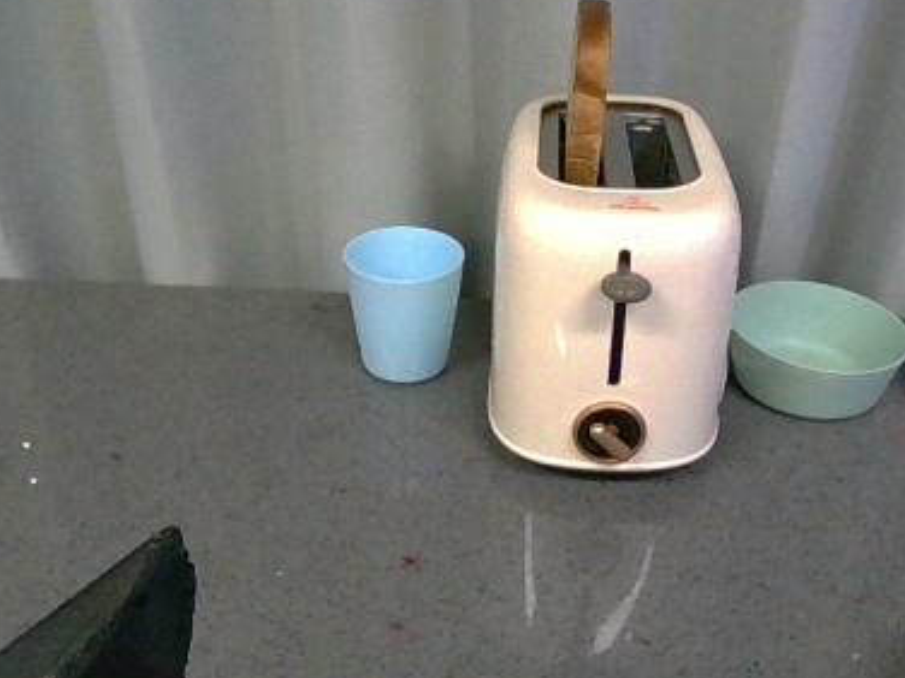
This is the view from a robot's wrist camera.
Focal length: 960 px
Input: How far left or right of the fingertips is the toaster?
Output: 4.9 cm to the right, approximately.
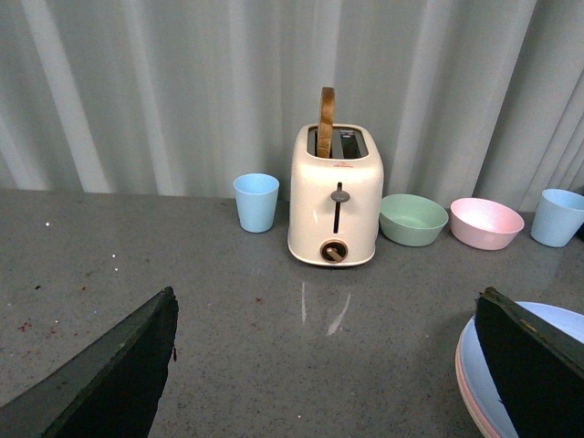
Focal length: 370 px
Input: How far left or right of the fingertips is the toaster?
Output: 4.9 cm to the right, approximately.
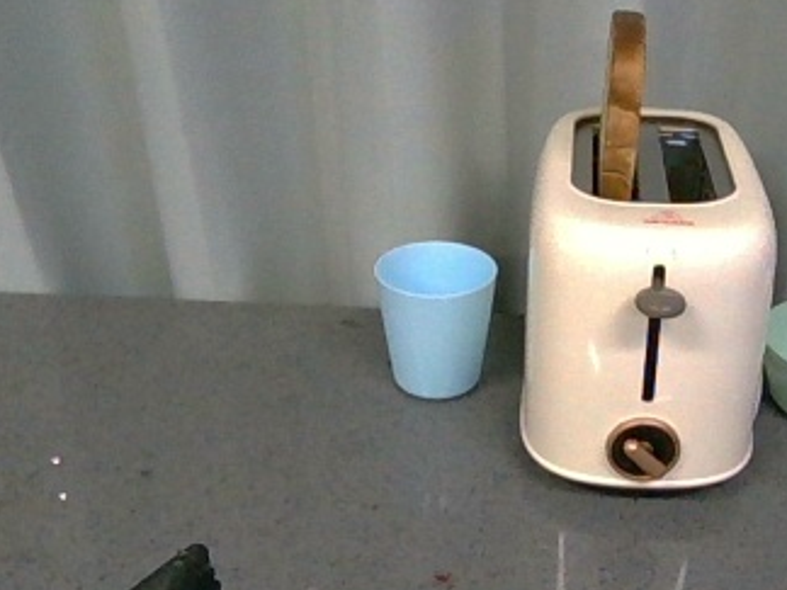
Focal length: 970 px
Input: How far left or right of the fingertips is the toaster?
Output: 5.2 cm to the right, approximately.
